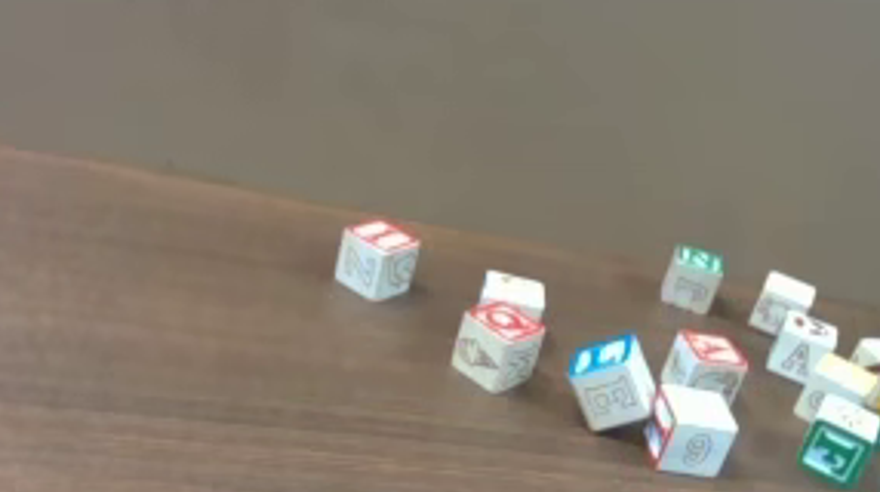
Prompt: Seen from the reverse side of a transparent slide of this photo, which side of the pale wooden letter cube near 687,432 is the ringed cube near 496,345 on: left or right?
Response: right

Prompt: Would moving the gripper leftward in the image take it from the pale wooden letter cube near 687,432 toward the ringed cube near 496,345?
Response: yes

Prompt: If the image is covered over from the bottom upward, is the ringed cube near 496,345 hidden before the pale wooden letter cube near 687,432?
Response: no

